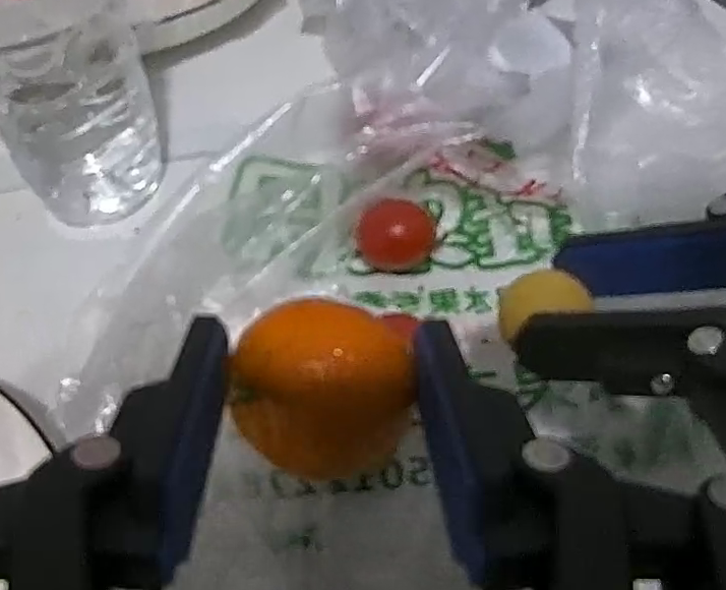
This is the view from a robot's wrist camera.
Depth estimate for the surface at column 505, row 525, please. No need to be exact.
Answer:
3 inches
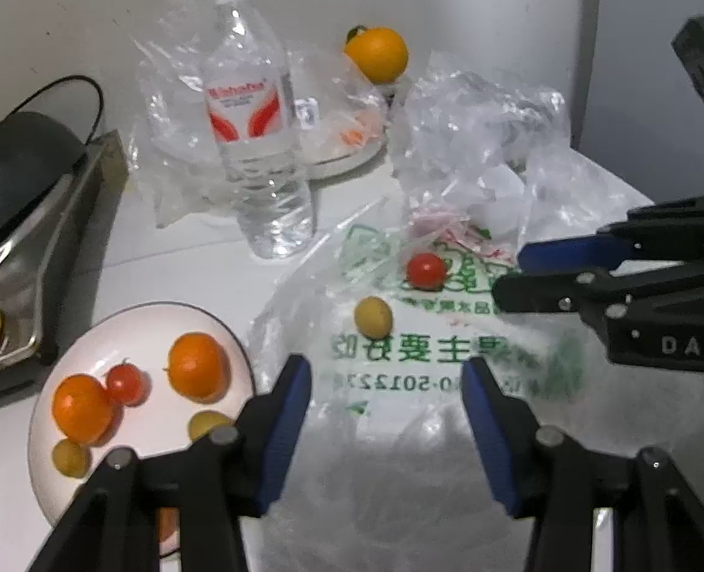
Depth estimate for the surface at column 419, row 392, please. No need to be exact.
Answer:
8 inches
